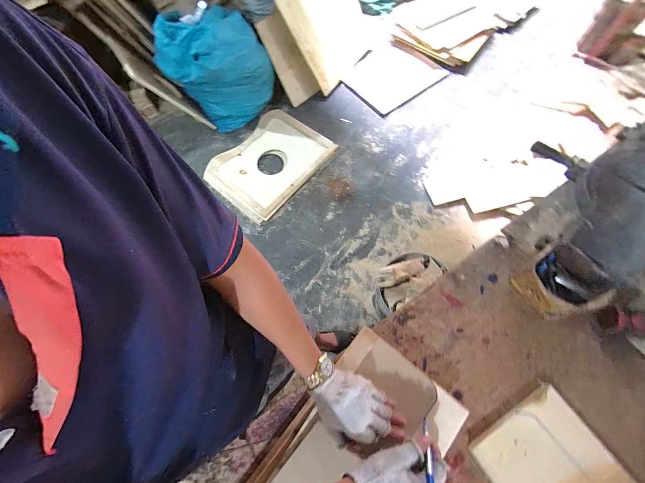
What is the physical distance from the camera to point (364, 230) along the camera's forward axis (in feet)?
4.74

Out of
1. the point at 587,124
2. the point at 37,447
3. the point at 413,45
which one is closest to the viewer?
the point at 37,447

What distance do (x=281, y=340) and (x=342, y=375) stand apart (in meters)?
0.13

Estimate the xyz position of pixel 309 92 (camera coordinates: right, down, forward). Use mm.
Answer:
(-84, -960, 1777)

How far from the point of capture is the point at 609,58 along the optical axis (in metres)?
1.42

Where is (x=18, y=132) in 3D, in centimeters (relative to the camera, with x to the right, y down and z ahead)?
(-16.2, -5.8, 14.7)

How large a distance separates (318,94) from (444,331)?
1.69m

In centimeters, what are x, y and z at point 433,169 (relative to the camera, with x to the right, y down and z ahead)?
(60.7, -39.5, 150.4)

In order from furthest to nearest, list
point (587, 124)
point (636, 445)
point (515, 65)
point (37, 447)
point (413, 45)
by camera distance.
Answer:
point (413, 45) → point (515, 65) → point (587, 124) → point (636, 445) → point (37, 447)

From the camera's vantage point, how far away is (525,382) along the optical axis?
51.6 centimetres

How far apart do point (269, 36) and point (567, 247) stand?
1769 millimetres

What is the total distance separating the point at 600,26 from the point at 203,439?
2.33 m

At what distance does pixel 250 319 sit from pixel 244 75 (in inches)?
63.58

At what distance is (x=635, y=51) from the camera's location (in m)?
1.35

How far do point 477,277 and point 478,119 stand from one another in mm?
1283

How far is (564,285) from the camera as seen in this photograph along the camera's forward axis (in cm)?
53.1

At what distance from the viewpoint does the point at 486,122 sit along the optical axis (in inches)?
58.91

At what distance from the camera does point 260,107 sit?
177.7 centimetres

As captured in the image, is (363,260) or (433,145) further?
(433,145)

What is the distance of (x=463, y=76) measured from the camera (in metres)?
1.59

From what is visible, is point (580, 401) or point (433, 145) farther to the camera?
point (433, 145)

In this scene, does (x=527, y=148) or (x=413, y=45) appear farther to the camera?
(x=413, y=45)

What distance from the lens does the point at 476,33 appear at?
5.235 feet
